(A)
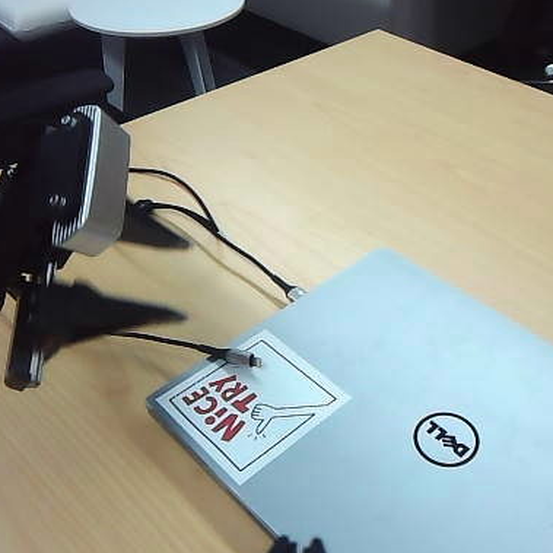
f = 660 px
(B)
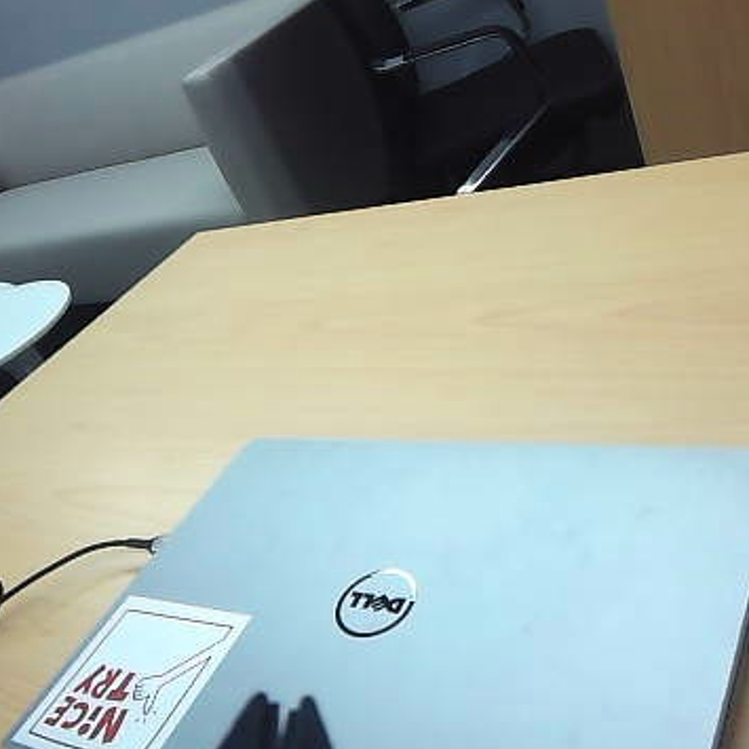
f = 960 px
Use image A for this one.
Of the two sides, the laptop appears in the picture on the right.
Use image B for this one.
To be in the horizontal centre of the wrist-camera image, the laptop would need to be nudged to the left.
